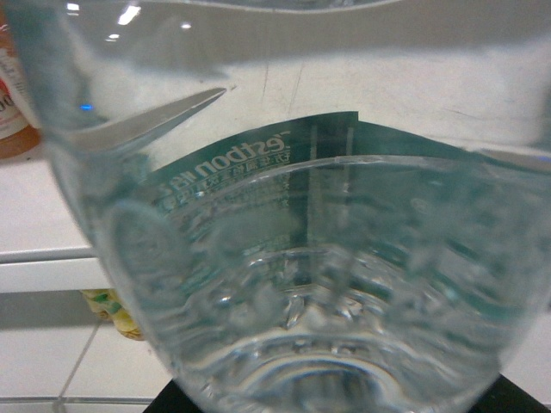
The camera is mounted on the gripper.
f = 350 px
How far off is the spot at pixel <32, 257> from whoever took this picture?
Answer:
10.2 in
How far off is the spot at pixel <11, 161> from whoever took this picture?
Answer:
15.3 in
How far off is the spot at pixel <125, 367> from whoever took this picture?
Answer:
19.3 in
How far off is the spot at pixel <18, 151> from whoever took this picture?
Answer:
15.6 in
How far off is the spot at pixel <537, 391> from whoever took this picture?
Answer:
15.2 in
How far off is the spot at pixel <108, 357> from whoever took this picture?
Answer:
20.0 in
